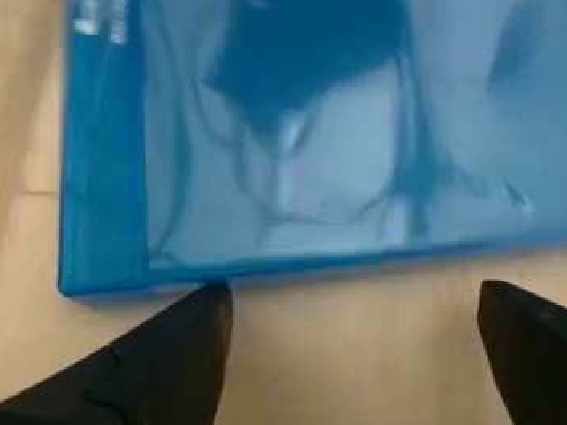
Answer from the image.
(1) How long is a straight line from the fingertips to the blue case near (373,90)?
Solution: Measured from the fingertips, the blue case is 2.2 inches away.
